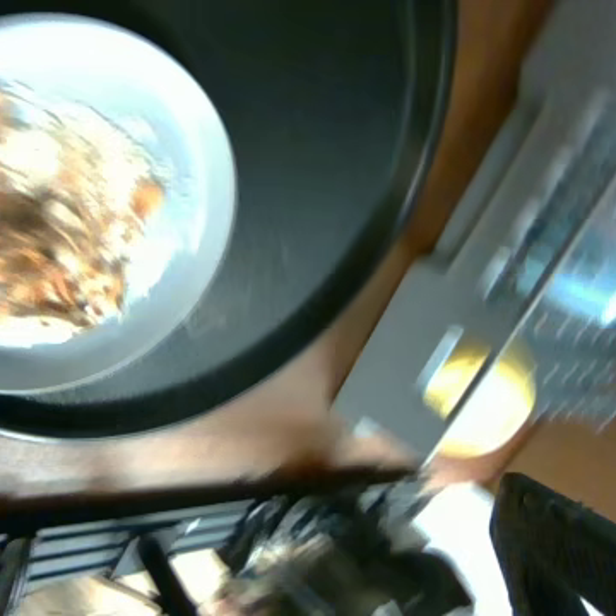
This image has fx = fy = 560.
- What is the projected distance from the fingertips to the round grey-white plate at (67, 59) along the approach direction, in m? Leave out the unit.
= 0.186
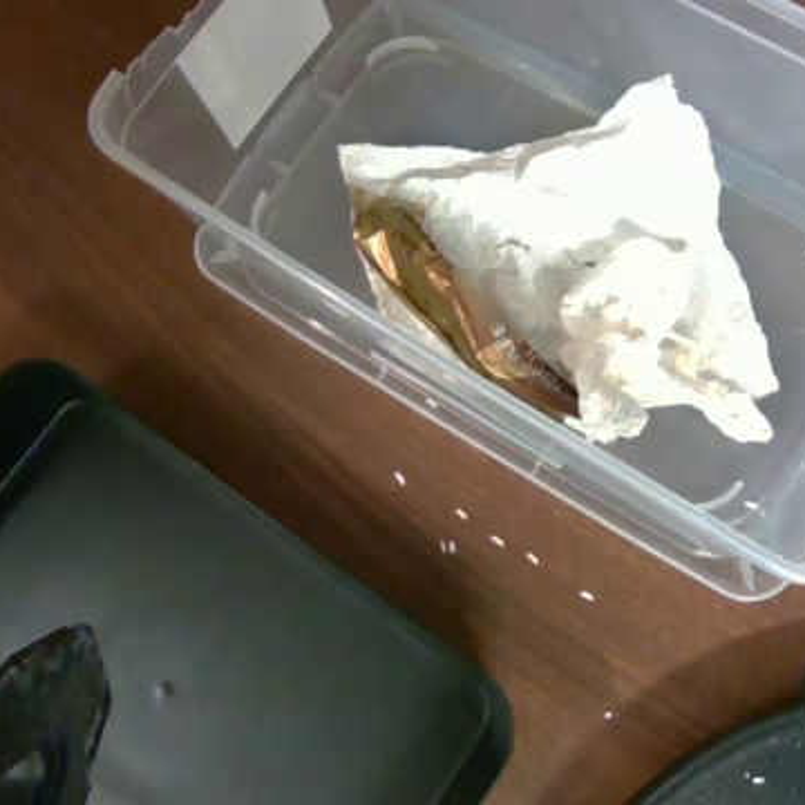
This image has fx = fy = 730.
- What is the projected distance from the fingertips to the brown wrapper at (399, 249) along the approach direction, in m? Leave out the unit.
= 0.265
